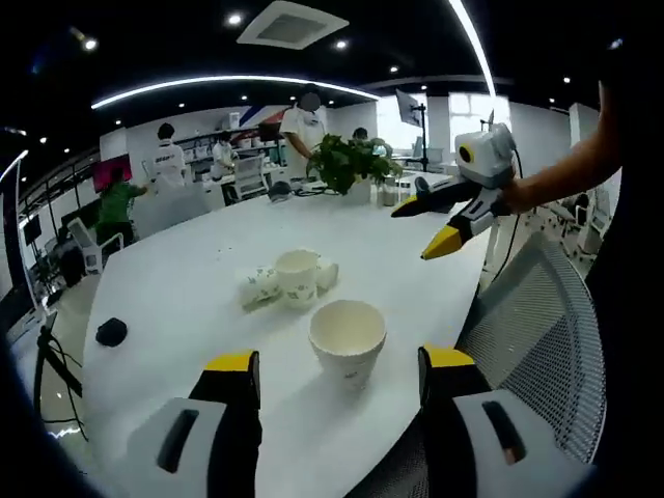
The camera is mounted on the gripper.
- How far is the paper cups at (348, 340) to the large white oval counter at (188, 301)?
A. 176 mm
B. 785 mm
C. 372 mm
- C. 372 mm
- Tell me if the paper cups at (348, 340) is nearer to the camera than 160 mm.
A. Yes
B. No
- B. No
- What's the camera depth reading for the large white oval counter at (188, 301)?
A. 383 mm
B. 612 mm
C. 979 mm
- A. 383 mm
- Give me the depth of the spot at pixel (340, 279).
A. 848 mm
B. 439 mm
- B. 439 mm
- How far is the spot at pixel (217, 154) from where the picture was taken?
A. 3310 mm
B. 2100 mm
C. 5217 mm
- A. 3310 mm
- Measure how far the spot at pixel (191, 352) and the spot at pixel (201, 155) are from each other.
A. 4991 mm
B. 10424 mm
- A. 4991 mm
